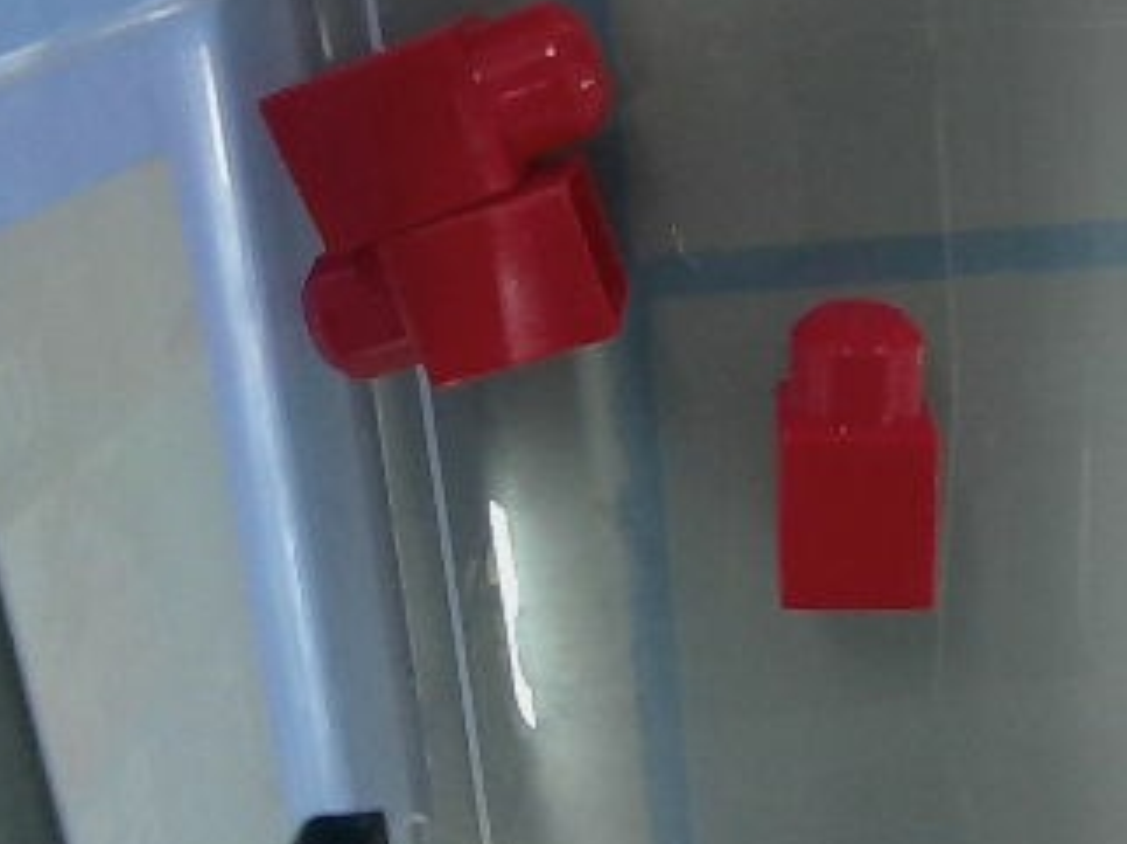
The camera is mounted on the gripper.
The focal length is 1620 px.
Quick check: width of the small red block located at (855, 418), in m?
Roughly 0.032m.
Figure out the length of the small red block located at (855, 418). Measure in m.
0.062m end to end.
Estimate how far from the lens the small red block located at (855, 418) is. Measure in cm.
I'd say 32.5cm.
